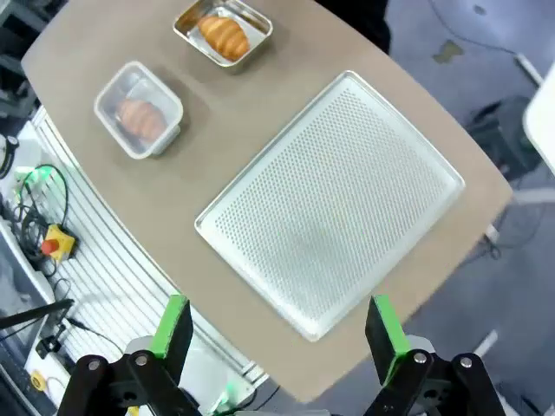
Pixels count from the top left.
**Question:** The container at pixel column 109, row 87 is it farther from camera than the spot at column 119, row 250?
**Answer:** no

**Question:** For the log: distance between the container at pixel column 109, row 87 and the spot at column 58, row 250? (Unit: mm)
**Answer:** 449 millimetres

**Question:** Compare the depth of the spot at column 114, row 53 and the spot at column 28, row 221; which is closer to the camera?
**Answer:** the spot at column 114, row 53

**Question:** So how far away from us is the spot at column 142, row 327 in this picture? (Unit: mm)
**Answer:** 717 millimetres

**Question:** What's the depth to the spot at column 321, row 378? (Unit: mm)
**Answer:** 538 millimetres

